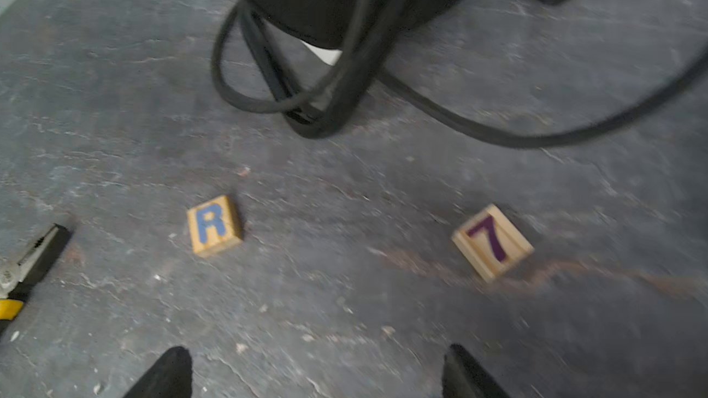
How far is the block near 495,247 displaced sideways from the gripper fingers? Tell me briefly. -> Around 10.0 cm right.
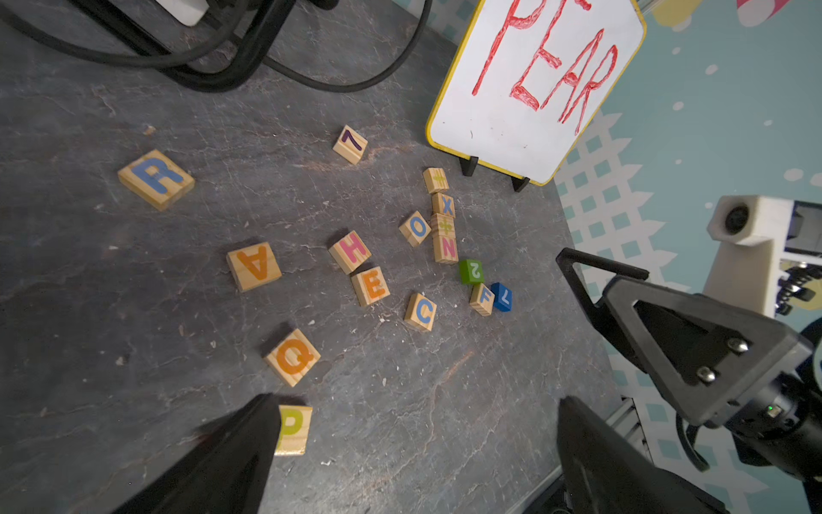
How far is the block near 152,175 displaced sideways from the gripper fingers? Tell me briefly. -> Around 18.4 cm left.
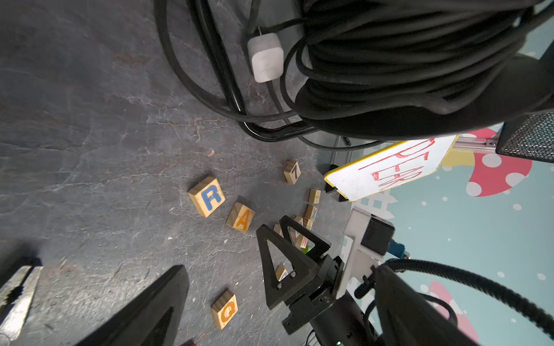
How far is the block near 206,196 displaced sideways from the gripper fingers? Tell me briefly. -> Around 7.6 cm left.
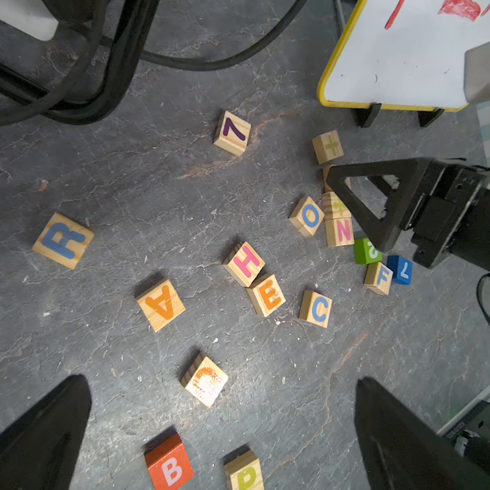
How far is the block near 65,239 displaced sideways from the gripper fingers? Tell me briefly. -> Around 11.1 cm left.
